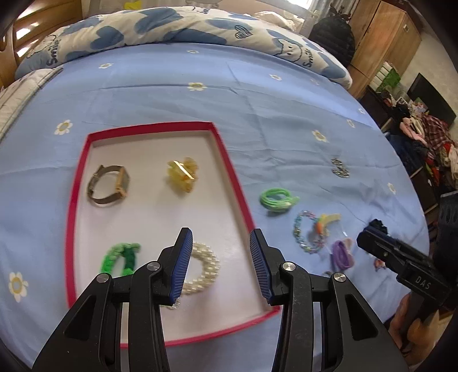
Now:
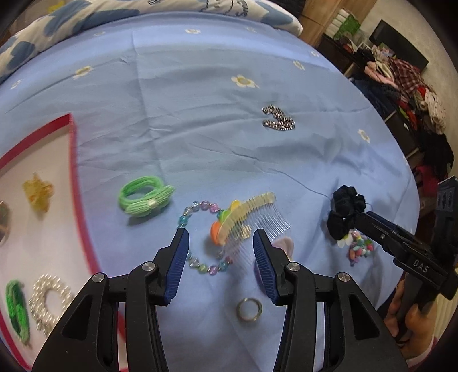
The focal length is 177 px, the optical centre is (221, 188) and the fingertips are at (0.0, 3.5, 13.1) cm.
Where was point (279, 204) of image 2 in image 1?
[342, 222]
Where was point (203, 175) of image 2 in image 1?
[305, 196]
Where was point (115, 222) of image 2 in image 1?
[257, 212]
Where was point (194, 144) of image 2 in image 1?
[299, 176]
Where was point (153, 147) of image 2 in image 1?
[276, 171]
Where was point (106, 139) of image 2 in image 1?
[240, 154]
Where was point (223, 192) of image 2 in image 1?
[316, 208]
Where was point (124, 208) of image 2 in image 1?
[267, 204]
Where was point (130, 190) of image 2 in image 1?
[268, 194]
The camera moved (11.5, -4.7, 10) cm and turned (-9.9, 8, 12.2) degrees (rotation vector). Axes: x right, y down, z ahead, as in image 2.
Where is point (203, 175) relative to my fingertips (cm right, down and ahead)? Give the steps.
Same point in image 1: (305, 196)
Lens distortion: too large to triangulate
Depth: about 18.2 cm
Right of the camera = (x - centre x) * depth / focal length = (203 - 221) * 18.2 / 177 = -1.9 cm
Down from the camera = (y - centre y) * depth / focal length = (175 - 188) * 18.2 / 177 = -1.3 cm
Offset = (right, down, depth) - fingertips = (-1.9, -1.3, 18.2) - (0.0, 3.5, 13.1) = (-1.9, -4.8, 5.1) cm
If I closed now, would that point be between the fingertips? no
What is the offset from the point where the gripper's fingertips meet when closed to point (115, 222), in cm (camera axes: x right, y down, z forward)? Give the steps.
Same point in image 1: (257, 212)
Lens distortion: too large to triangulate
Depth: about 14.0 cm
Right of the camera: about -9.7 cm
Down from the camera: about 3.1 cm
Offset = (right, down, depth) - fingertips = (-9.7, 3.1, 14.0) - (0.0, 3.5, 13.1) = (-9.7, -0.4, 0.9) cm
If I closed now, would that point be between the fingertips? no
